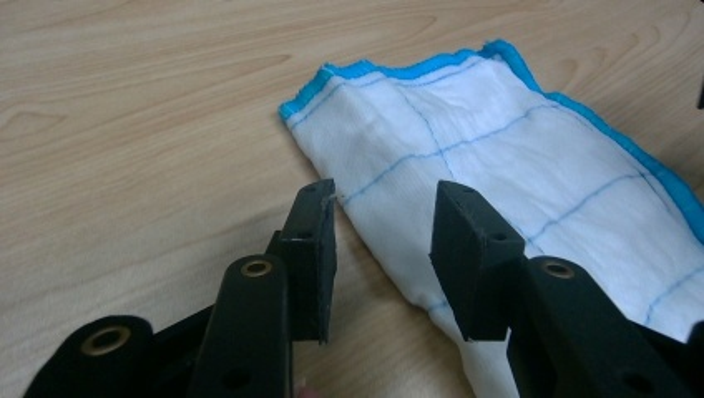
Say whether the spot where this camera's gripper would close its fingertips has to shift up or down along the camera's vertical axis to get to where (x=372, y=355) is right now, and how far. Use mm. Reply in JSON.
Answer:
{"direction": "down", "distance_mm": 40}

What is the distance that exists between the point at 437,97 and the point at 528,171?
51mm

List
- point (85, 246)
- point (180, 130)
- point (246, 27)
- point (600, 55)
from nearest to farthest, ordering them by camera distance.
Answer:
point (85, 246) < point (180, 130) < point (246, 27) < point (600, 55)

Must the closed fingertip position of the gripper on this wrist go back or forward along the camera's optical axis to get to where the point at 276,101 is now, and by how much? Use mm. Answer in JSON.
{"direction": "forward", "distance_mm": 39}

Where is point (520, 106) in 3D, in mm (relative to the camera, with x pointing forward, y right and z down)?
(171, 80, -44)

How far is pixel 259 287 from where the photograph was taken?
0.06 m

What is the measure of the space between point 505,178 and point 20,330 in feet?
0.54

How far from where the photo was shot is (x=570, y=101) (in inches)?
7.26

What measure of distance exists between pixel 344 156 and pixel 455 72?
0.269ft

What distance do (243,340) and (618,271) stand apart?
5.47 inches

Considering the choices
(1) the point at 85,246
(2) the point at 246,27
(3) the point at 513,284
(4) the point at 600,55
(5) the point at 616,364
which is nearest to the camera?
(5) the point at 616,364

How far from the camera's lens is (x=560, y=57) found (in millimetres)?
220

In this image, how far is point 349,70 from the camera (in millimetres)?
141

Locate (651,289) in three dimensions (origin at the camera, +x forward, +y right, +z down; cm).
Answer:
(13.3, 11.1, 3.3)

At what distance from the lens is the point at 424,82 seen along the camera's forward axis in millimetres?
167

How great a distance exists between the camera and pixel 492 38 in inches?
8.41

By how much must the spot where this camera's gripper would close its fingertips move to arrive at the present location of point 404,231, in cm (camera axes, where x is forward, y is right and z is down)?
(-0.5, 0.6, 0.2)

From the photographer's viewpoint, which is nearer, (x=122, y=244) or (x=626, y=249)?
(x=122, y=244)

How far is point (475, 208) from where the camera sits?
83mm

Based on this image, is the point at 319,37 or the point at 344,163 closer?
the point at 344,163

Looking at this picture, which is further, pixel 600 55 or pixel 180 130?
pixel 600 55

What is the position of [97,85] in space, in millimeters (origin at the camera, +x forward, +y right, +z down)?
(137, -98, -44)

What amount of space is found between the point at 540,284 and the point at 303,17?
0.17 m

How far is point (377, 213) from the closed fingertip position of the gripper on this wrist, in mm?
9

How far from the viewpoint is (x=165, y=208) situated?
119 mm

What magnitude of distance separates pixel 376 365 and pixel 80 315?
0.08 meters

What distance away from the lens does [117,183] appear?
11.9 cm
